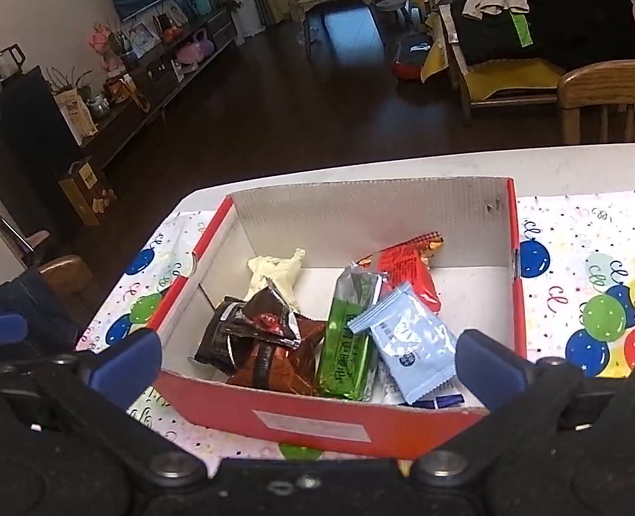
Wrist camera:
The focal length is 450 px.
Q1. In this picture, how far from the camera is pixel column 148, row 126? (in m)
A1. 3.15 m

Q2. Check if pixel column 583, row 24 is closer to camera than pixel column 136, row 171. True or false?
A2. true

Q3. Estimate, in the real 3D scene, the distance from pixel column 367, row 121 to pixel column 583, row 24. (in m)
A3. 1.20 m

Q4. What depth would a depth sensor at the camera report for pixel column 367, row 121? (in m)
A4. 2.28 m

Q5. How distant is pixel column 477, row 2 from pixel column 178, row 380? (in m)
A5. 1.80 m

Q6. Give me the direct distance from pixel column 454, row 258 to pixel column 148, row 126. (in m)
A6. 3.21 m

Q7. In this picture, how far from the camera is pixel column 178, row 380? (in m)
A7. 0.31 m

